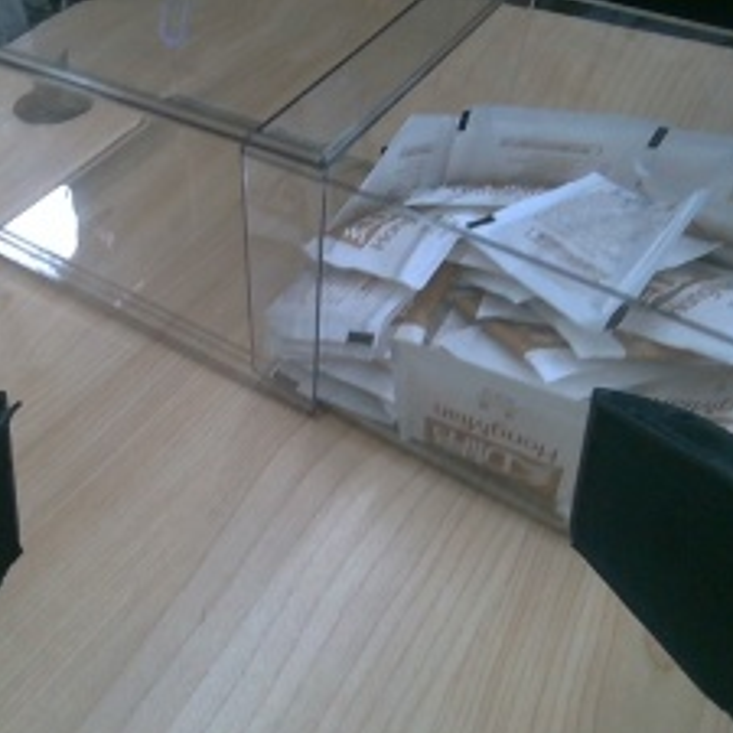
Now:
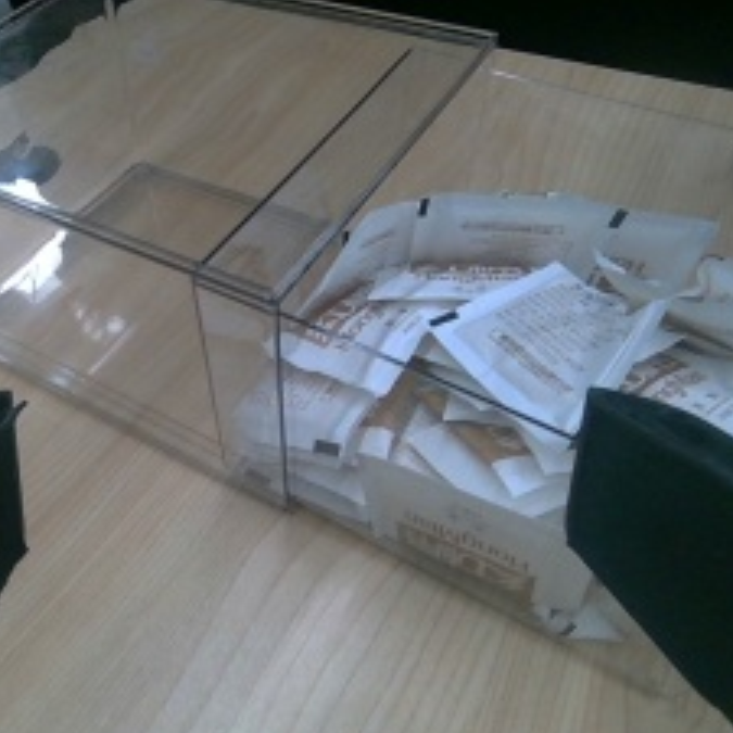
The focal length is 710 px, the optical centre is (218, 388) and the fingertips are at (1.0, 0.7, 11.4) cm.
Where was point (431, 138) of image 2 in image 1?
[471, 54]
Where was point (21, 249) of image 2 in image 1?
[61, 168]
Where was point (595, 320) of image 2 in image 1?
[633, 219]
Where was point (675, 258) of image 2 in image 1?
[714, 178]
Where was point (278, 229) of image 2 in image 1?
[336, 100]
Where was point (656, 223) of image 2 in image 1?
[696, 142]
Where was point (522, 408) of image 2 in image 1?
[558, 298]
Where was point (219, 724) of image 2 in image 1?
[240, 606]
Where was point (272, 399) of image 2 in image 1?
[306, 295]
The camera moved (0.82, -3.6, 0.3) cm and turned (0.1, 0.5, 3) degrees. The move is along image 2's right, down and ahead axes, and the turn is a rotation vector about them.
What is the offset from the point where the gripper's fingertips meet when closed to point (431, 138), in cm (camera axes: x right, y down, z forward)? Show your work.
Match in image 1: (471, 54)
Lens distortion: small
With the camera's turn undone = (471, 54) rotated by (-0.1, -0.5, -3) degrees = (446, 44)
Shift in y = 44 - 138 = -94 px
Pixels from centre = 44 - 388 = -344 px
Depth = (focal length * move down - pixels from centre * move ahead) / shift = (710 * (-3.6) - (-344) * 0.3) / (-94) = (-2556 - (-103.2)) / (-94) = -2452.8 / (-94) = 26.1 cm
Right of the camera = (x - centre x) * depth / focal length = (431 - 218) * 26.1 / 710 = 7.8 cm
Down from the camera = (y - centre y) * depth / focal length = (138 - 388) * 26.1 / 710 = -9.2 cm
Offset = (right, down, depth) - fingertips = (7.8, -9.2, 26.1) - (1.0, 0.7, 11.4) = (6.8, -9.9, 14.7) cm
Between the fingers? no
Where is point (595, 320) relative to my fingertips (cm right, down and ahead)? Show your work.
Match in image 1: (633, 219)
Lens distortion: small
With the camera's turn undone = (633, 219) rotated by (-0.1, -0.5, -3) degrees = (615, 200)
Shift in y = 200 - 320 = -120 px
Pixels from centre = 200 - 388 = -188 px
Depth = (focal length * move down - pixels from centre * move ahead) / shift = (710 * (-3.6) - (-188) * 0.3) / (-120) = (-2556 - (-56.4)) / (-120) = -2499.6 / (-120) = 20.8 cm
Right of the camera = (x - centre x) * depth / focal length = (595 - 218) * 20.8 / 710 = 11.0 cm
Down from the camera = (y - centre y) * depth / focal length = (320 - 388) * 20.8 / 710 = -2.0 cm
Offset = (right, down, depth) - fingertips = (11.0, -2.0, 20.8) - (1.0, 0.7, 11.4) = (10.0, -2.7, 9.4) cm
Between the fingers? no
